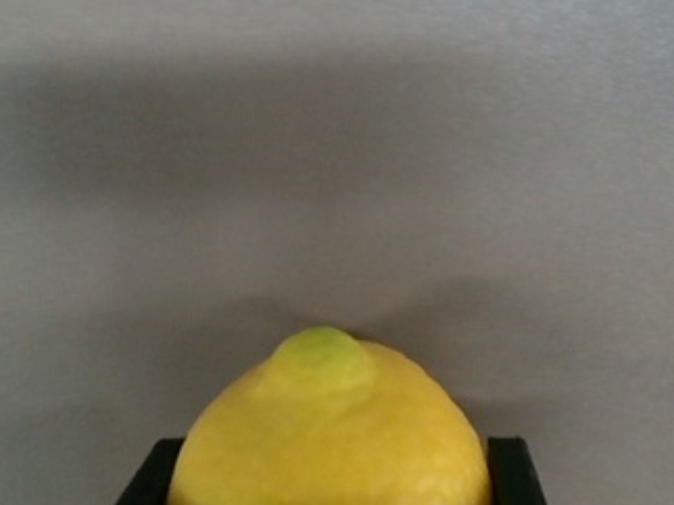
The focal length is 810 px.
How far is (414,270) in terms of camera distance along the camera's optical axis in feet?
0.532

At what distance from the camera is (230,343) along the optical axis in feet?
0.554

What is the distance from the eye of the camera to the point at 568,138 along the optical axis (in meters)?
0.153

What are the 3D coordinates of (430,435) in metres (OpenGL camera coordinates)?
(0.016, -0.030, -0.135)

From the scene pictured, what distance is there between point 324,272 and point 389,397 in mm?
34

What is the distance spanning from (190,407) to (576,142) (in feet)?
0.313

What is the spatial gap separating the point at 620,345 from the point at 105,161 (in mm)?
110

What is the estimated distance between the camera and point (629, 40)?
0.148m

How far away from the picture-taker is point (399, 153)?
15.6 centimetres

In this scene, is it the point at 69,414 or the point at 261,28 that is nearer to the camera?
the point at 261,28

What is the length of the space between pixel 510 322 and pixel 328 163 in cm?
4.9

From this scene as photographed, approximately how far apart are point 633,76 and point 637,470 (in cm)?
8.3

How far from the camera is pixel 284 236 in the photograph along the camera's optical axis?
162 mm

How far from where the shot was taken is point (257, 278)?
16.5 cm

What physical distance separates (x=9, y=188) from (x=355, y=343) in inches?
2.97

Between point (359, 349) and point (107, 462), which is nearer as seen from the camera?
point (359, 349)

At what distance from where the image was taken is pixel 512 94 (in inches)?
5.99

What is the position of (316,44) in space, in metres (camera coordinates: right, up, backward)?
(-0.004, 0.040, -0.152)

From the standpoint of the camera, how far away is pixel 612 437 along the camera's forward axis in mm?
169

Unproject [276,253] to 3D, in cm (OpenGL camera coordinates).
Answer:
(-1.2, 0.0, -16.3)
